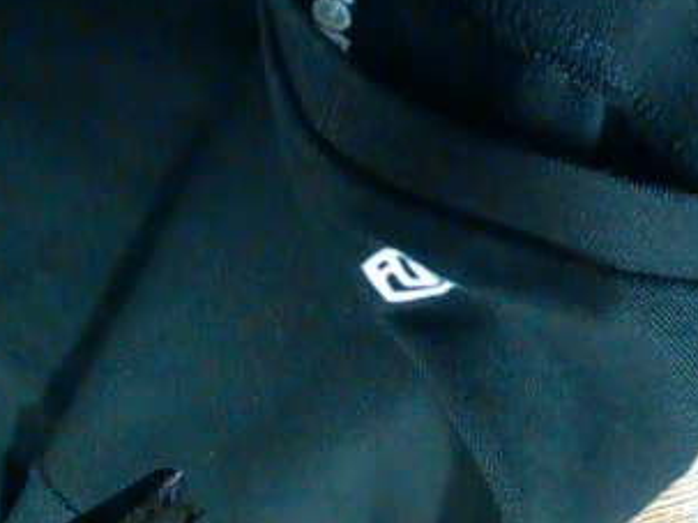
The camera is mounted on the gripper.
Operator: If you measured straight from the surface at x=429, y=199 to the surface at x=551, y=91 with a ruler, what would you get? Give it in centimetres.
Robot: Approx. 2.6 cm
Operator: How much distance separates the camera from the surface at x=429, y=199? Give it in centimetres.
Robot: Approx. 12.0 cm
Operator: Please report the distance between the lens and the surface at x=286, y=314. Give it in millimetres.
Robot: Approx. 156 mm
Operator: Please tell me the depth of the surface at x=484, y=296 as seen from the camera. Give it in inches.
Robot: Approx. 4.9 in
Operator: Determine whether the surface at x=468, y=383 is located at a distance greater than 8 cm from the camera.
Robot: Yes
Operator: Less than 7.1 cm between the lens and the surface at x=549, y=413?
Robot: No
